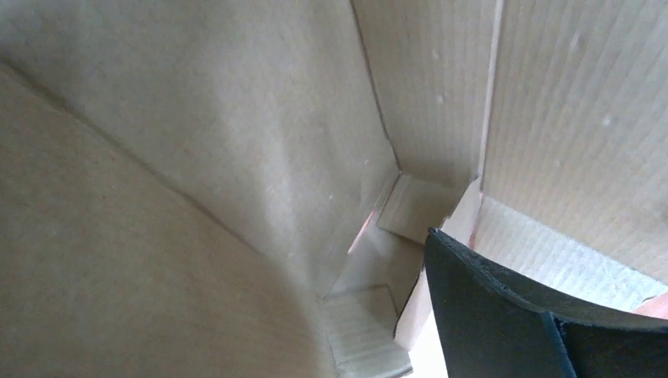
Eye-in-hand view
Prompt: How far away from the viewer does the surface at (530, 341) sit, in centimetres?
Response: about 6.8 centimetres

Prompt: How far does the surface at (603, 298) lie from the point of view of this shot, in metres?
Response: about 0.188 metres

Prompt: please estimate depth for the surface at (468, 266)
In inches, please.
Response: about 4.0 inches

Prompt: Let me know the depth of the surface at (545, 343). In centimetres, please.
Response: about 6.4 centimetres

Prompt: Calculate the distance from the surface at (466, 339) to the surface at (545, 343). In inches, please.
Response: about 1.5 inches

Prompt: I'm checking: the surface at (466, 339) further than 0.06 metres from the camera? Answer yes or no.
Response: yes

